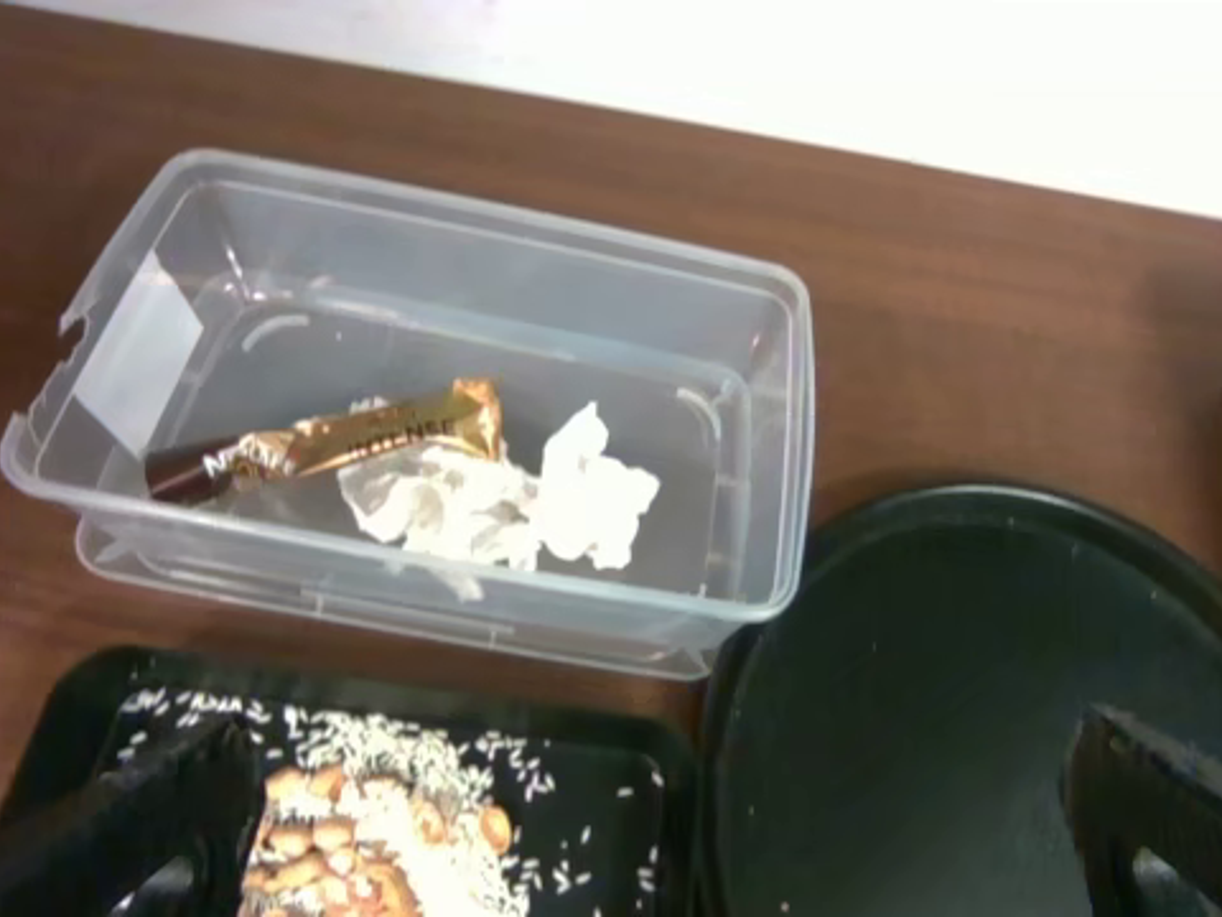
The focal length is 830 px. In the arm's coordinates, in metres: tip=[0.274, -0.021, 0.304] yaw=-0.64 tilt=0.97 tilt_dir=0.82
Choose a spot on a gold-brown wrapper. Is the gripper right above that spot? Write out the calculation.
Gold-brown wrapper: at (454, 419)
Going straight down, the gripper lands at: (548, 873)
Offset right in the image ≈ -0.063 m
Offset up in the image ≈ 0.197 m
Image right, in the arm's axes = (cos(yaw), sin(yaw)) = (cos(-0.64), sin(-0.64)) = (0.802, -0.597)
Image up, in the arm's axes = (-sin(yaw), cos(yaw)) = (0.597, 0.802)
Move = offset right × image right + offset up × image up = -0.063 × (0.802, -0.597) + 0.197 × (0.597, 0.802) = (0.067, 0.196) m
New position = tip + move = (0.274, -0.021) + (0.067, 0.196) = (0.341, 0.175) m
Length of the move = √(0.067² + 0.196²) = 0.207 m
Lined up (within 0.02 m)? 0.207 ≥ 0.02, so no
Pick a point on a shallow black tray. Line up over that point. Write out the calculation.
Shallow black tray: at (602, 752)
Going straight down, the gripper lands at: (548, 873)
Offset right in the image ≈ 0.021 m
Offset up in the image ≈ 0.053 m
Image right, in the arm's axes = (cos(yaw), sin(yaw)) = (cos(-0.64), sin(-0.64)) = (0.802, -0.597)
Image up, in the arm's axes = (-sin(yaw), cos(yaw)) = (0.597, 0.802)
Move = offset right × image right + offset up × image up = 0.021 × (0.802, -0.597) + 0.053 × (0.597, 0.802) = (0.048, 0.030) m
New position = tip + move = (0.274, -0.021) + (0.048, 0.030) = (0.322, 0.009) m
Length of the move = √(0.048² + 0.030²) = 0.057 m
Lined up to begin with (within 0.02 m)? 0.057 ≥ 0.02, so no
